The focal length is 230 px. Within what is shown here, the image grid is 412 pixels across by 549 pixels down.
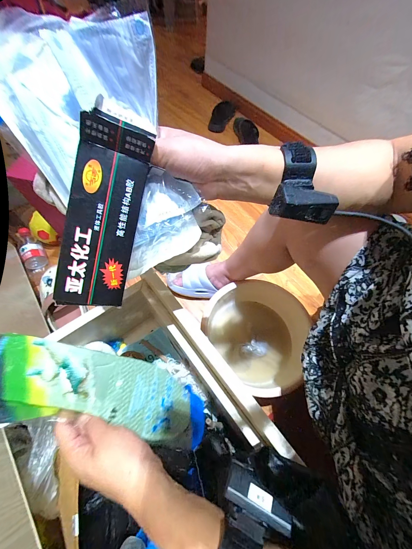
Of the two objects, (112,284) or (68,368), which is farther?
(68,368)

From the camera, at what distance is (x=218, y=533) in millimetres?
205

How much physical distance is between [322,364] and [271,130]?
4.172 ft

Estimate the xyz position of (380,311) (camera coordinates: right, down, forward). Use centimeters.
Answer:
(22.4, 4.8, 29.3)

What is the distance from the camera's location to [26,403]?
235mm

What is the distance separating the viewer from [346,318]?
1.075 ft

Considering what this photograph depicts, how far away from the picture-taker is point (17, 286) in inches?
25.12

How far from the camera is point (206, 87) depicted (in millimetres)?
1534

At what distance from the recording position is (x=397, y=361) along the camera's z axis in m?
0.269

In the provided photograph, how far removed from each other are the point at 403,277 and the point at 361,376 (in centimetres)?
13.7

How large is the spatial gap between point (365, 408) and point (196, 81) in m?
1.843

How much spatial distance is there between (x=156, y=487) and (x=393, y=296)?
1.120ft

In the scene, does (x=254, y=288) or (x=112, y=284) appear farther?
(x=254, y=288)

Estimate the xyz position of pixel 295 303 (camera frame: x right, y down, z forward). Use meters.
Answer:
(0.252, 0.080, 0.642)

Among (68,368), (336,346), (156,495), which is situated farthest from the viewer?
(336,346)

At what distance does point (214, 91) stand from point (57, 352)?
1.916m

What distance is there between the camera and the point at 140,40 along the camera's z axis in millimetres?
194

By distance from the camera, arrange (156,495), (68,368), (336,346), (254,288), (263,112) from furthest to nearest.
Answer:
(263,112) > (254,288) > (336,346) > (68,368) > (156,495)

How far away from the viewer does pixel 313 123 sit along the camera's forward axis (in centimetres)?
105.4

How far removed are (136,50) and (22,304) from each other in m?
0.666

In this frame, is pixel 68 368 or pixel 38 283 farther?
pixel 38 283

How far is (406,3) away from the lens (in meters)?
0.564

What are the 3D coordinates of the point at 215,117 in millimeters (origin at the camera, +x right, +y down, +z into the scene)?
(54, -893, 1296)
